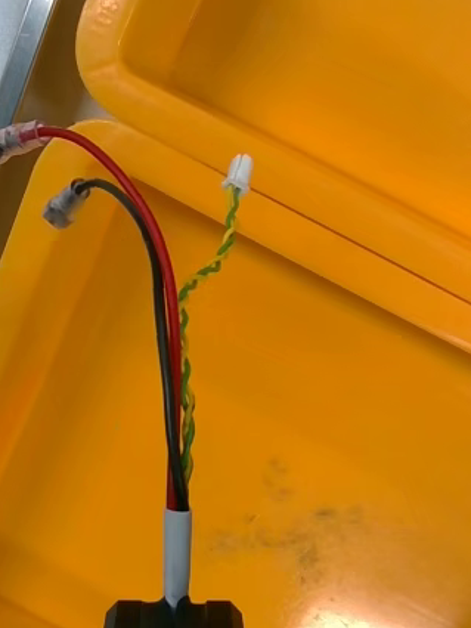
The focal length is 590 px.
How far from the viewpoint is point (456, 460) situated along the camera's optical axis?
289mm

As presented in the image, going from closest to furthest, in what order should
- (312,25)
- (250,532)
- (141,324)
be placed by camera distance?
(312,25), (141,324), (250,532)

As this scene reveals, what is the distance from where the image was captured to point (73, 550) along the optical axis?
32.2 cm

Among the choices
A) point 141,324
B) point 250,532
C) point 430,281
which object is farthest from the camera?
point 250,532

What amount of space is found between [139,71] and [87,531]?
9.52 inches

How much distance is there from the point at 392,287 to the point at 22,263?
0.438ft

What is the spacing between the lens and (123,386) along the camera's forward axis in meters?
0.294

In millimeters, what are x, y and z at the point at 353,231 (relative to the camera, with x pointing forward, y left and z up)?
(202, -39, 28)

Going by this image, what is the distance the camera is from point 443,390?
281 millimetres

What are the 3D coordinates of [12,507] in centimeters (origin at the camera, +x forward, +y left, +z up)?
(31.8, 12.7, -11.1)

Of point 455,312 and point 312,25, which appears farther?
point 312,25

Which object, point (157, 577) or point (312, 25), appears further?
point (157, 577)

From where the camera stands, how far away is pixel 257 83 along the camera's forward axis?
0.830 ft

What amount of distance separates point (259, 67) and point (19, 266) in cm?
13.1

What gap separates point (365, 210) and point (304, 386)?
110 mm

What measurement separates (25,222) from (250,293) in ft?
0.361

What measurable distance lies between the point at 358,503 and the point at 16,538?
193 millimetres

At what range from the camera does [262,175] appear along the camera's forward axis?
19.9 centimetres

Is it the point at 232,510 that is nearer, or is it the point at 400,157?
the point at 400,157

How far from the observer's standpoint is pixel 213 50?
251mm

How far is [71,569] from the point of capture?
0.325m

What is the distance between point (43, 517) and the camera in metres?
0.318

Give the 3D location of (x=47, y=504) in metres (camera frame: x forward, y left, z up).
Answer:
(0.315, 0.105, -0.107)
